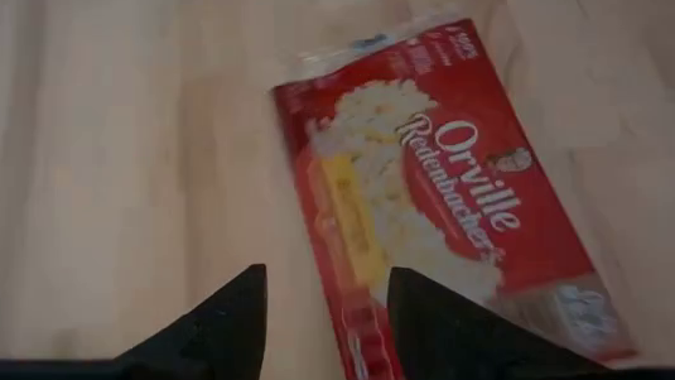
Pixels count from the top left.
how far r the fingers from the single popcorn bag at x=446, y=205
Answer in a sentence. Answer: The single popcorn bag at x=446, y=205 sits 89 mm from the gripper's fingertips.
